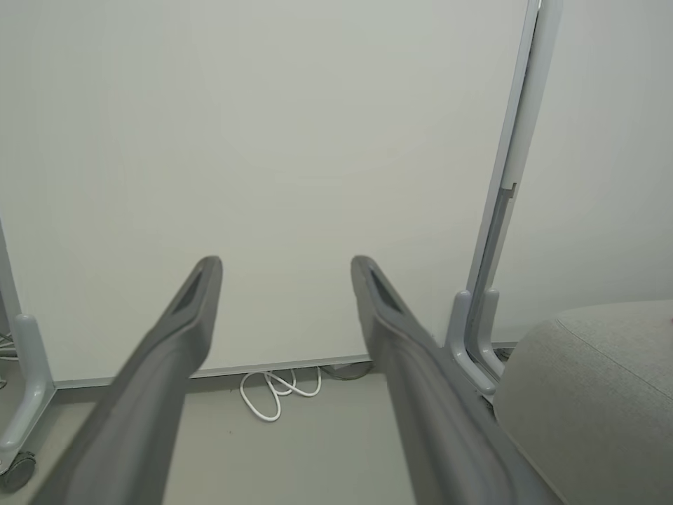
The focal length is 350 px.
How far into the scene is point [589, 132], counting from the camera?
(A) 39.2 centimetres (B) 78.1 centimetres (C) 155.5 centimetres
B

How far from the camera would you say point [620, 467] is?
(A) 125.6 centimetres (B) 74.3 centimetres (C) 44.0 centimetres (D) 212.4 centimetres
C

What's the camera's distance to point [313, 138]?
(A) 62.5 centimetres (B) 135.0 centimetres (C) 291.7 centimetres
A

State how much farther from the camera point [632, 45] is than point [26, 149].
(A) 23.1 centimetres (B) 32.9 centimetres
A

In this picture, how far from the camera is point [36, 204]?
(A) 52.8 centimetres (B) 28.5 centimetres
A

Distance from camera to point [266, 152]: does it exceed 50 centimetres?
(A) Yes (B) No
A

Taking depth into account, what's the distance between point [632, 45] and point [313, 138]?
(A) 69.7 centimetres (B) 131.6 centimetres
A

